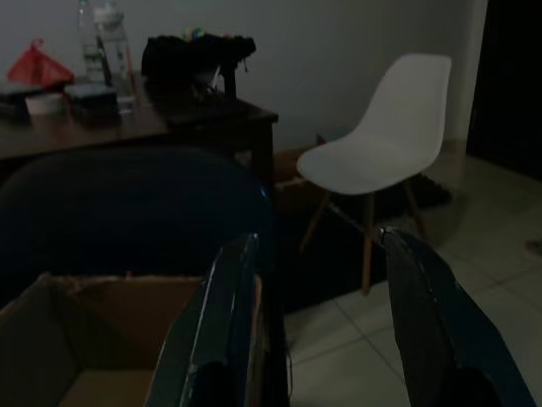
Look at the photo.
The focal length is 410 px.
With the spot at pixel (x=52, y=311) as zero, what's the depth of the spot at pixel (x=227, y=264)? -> -50.2 cm
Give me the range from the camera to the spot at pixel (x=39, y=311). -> 56.6 cm
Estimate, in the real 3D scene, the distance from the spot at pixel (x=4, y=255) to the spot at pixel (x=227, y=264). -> 60.4 cm
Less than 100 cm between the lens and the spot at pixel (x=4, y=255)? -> yes
